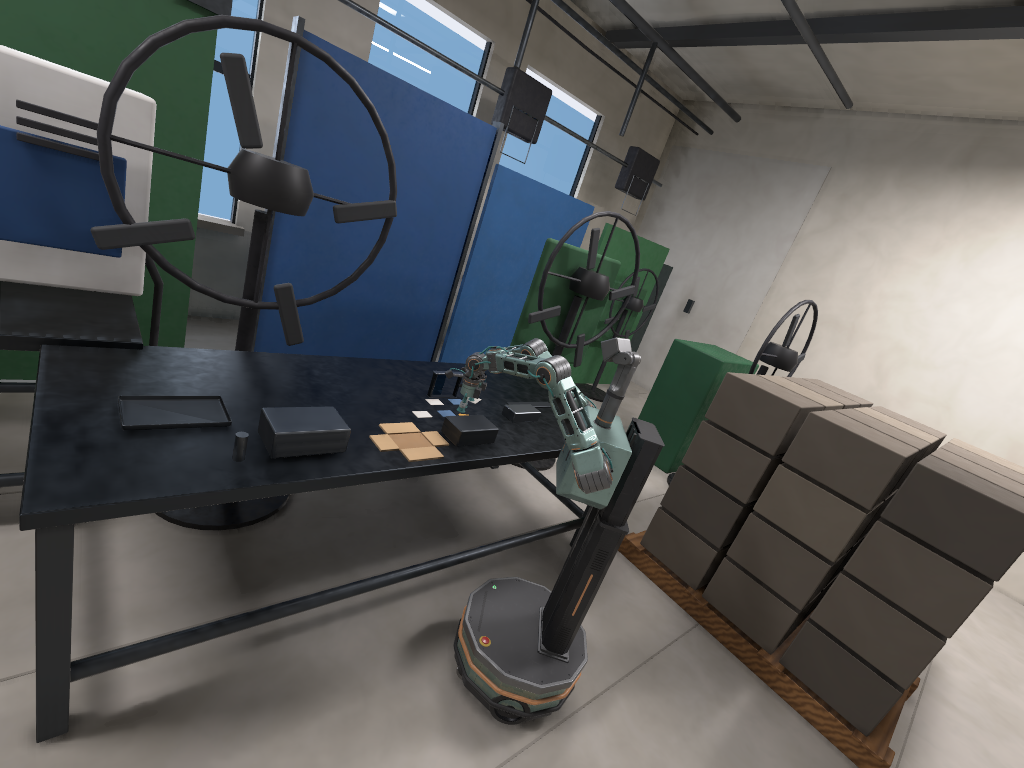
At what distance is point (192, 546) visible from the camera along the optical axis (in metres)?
2.178

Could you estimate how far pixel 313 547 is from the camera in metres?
2.404

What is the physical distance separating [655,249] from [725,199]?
1542mm

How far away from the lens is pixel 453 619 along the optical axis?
227.6 centimetres

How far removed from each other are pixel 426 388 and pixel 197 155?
6.545 ft

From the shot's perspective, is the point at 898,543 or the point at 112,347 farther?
the point at 898,543

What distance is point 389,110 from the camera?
11.294ft

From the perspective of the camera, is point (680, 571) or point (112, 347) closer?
point (112, 347)

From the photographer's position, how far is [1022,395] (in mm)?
4638

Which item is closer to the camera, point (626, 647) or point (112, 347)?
point (112, 347)

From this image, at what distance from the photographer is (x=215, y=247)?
4.410 metres

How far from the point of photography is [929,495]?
2082mm

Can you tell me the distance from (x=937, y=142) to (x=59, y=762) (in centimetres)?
792.2

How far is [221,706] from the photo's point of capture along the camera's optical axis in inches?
64.08

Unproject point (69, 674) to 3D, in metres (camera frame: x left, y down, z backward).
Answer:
(1.264, 0.830, -1.353)

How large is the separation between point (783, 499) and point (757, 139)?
5.920 metres

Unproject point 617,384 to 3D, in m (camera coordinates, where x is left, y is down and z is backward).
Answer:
(-0.373, 0.002, -1.674)

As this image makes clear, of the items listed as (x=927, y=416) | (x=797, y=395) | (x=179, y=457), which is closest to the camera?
(x=179, y=457)

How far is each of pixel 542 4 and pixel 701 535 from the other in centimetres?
572.8

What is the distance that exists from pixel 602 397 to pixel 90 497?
561.2cm

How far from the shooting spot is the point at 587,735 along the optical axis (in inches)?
77.10

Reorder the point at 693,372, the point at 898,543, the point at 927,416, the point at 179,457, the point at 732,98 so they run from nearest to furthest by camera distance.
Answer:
1. the point at 179,457
2. the point at 898,543
3. the point at 693,372
4. the point at 927,416
5. the point at 732,98

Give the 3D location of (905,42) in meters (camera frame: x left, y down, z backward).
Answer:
(-3.418, -2.967, -4.113)
